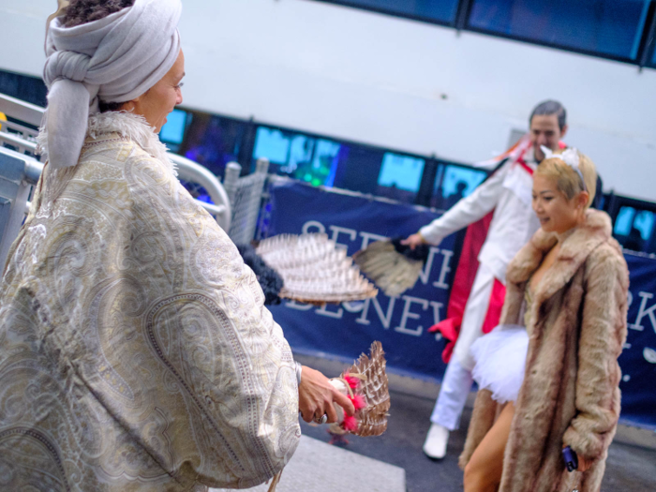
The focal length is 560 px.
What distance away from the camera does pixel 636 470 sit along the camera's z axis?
412cm

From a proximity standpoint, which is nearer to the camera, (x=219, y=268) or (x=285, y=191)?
(x=219, y=268)

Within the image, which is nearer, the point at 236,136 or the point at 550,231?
the point at 550,231

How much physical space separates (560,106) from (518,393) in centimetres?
187

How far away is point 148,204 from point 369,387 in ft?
2.37

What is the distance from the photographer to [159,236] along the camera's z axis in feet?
3.35

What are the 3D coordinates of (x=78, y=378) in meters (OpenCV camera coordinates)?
(-0.44, 0.23, 0.99)

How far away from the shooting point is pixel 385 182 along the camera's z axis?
20.5 feet

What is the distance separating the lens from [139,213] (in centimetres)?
102

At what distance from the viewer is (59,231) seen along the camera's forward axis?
1.02m

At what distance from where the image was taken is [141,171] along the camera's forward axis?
104 cm

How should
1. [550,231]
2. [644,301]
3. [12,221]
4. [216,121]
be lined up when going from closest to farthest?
[12,221], [550,231], [644,301], [216,121]

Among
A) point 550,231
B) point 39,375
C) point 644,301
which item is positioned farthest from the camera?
point 644,301

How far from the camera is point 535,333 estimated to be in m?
2.40

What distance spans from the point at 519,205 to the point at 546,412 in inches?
61.3

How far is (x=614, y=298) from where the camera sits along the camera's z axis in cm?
223

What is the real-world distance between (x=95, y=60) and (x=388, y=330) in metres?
3.78

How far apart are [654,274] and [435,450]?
222cm

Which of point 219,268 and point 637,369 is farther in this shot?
point 637,369

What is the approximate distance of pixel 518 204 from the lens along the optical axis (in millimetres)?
3510

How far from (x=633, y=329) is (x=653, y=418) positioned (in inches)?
31.2

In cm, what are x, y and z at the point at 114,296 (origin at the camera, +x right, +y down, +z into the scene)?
(-38, 9, 101)

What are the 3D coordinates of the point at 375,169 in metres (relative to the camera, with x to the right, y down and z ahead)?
(0.52, -0.85, 6.24)
